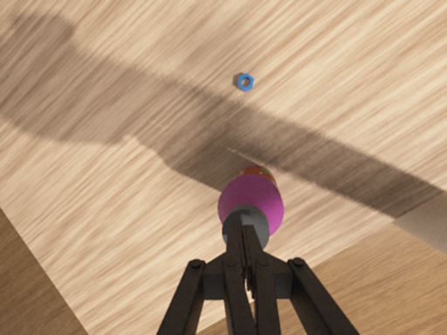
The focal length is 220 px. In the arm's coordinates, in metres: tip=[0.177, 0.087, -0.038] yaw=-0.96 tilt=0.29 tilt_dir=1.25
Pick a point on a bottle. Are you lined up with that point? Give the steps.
Bottle: at (252, 195)
Spot straight below the gripper: (242, 229)
Error right in the picture ≈ 0.005 m
Error up in the picture ≈ 0.016 m
Picture right, in the arm's axes = (cos(yaw), sin(yaw)) = (cos(-0.96), sin(-0.96)) = (0.574, -0.819)
Picture up, in the arm's axes = (-sin(yaw), cos(yaw)) = (0.819, 0.574)
Move = error right * picture right + error up * picture up = 0.005 * (0.574, -0.819) + 0.016 * (0.819, 0.574) = (0.016, 0.005) m
Goal = tip + move = (0.177, 0.087) + (0.016, 0.005) = (0.193, 0.092) m
Length of the move = sqrt(0.016^2 + 0.005^2) = 0.017 m
Lined up (within 0.02 m)? 0.017 < 0.02, so yes
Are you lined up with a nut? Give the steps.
Nut: at (242, 78)
Spot straight below the gripper: (242, 229)
Error right in the picture ≈ -0.013 m
Error up in the picture ≈ 0.138 m
Picture right, in the arm's axes = (cos(yaw), sin(yaw)) = (cos(-0.96), sin(-0.96)) = (0.574, -0.819)
Picture up, in the arm's axes = (-sin(yaw), cos(yaw)) = (0.819, 0.574)
Move = error right * picture right + error up * picture up = -0.013 * (0.574, -0.819) + 0.138 * (0.819, 0.574) = (0.106, 0.090) m
Goal = tip + move = (0.177, 0.087) + (0.106, 0.090) = (0.283, 0.177) m
Length of the move = sqrt(0.106^2 + 0.090^2) = 0.139 m
Lined up (within 0.02 m)? 0.139 >= 0.02, so no
